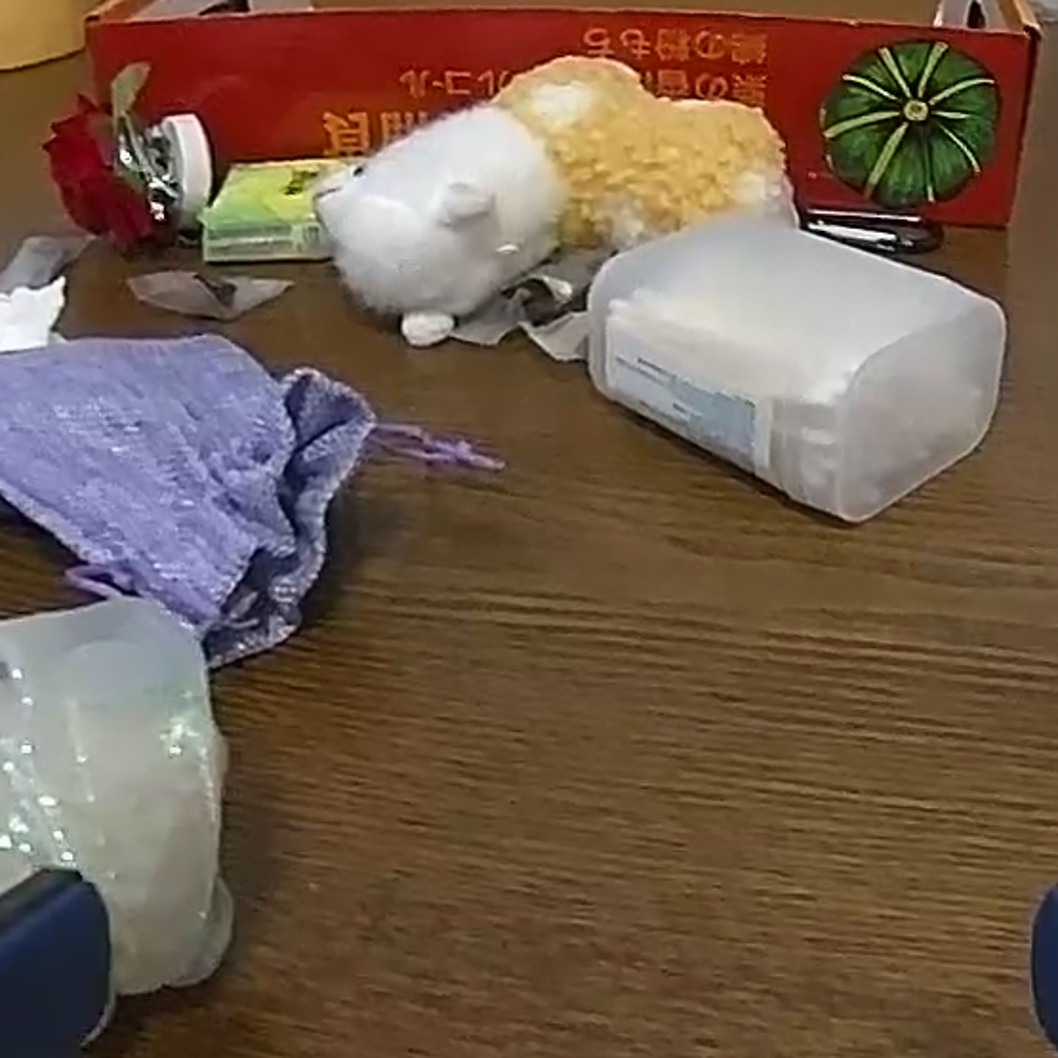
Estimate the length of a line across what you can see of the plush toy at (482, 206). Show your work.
Physical size ≈ 12.9 cm
Opposite edges: (334, 260), (752, 108)
Apparent size = √((752 - 334)² + (260 - 108)²) = 445 px
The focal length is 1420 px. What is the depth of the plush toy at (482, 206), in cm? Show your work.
Depth = focal length × physical size / apparent size = 1420 × 12.9 / 445 = 41.2 cm
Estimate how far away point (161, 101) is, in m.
0.468
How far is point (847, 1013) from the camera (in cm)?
21.2
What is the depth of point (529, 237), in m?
0.395
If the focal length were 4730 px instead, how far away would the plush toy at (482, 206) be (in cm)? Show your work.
Depth = focal length × physical size / apparent size = 4730 × 12.9 / 445 = 137.1 cm
